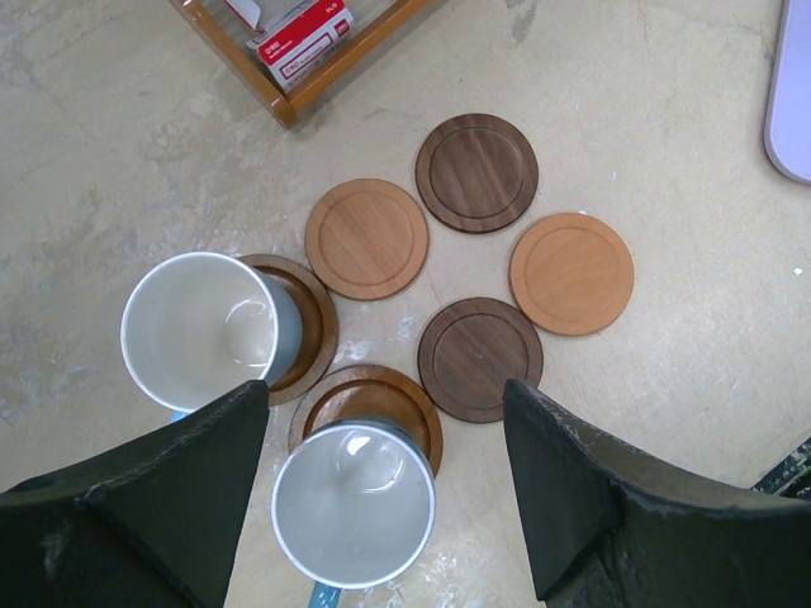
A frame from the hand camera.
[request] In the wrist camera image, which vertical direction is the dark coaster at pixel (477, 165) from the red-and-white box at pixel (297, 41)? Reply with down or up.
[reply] down
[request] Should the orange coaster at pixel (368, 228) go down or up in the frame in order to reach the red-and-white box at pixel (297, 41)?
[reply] up
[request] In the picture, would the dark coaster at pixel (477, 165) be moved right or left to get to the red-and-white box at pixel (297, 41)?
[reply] left
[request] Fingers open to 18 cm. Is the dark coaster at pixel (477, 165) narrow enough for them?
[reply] yes
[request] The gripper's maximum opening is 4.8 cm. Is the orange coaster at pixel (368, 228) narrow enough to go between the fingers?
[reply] no
